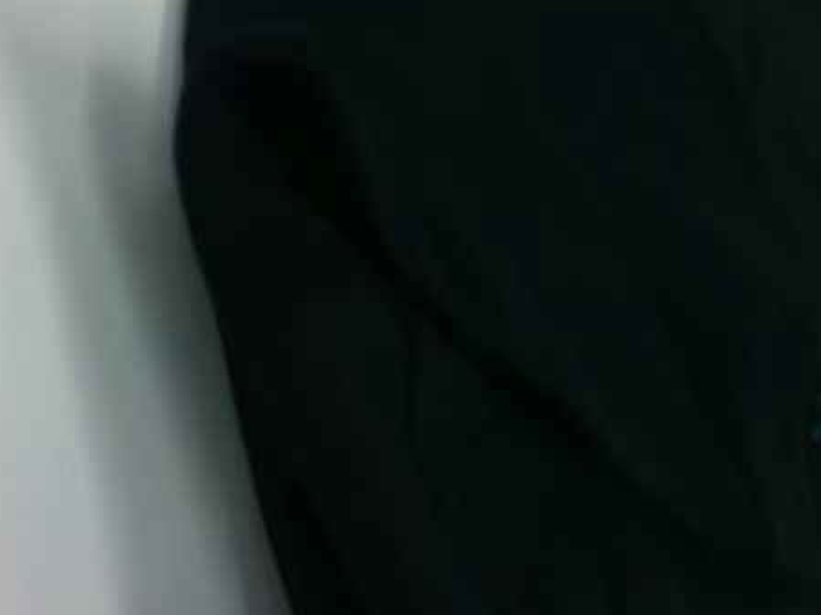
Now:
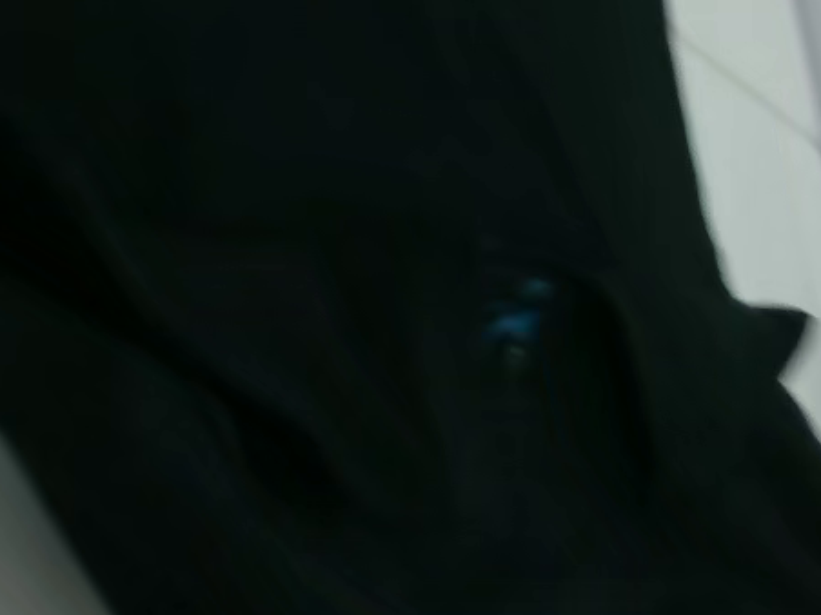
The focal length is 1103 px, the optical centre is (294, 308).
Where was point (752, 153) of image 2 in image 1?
out of view
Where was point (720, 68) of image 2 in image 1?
out of view
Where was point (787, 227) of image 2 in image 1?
out of view
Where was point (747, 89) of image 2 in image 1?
out of view
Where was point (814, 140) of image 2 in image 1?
out of view
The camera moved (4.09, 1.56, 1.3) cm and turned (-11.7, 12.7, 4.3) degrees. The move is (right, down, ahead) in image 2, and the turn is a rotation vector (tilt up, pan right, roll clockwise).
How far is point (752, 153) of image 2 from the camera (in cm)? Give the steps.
Match in image 1: out of view, so can't triangulate
Estimated depth ≈ 67.2 cm
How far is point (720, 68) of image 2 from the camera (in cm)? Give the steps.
Match in image 1: out of view, so can't triangulate
Estimated depth ≈ 66.2 cm
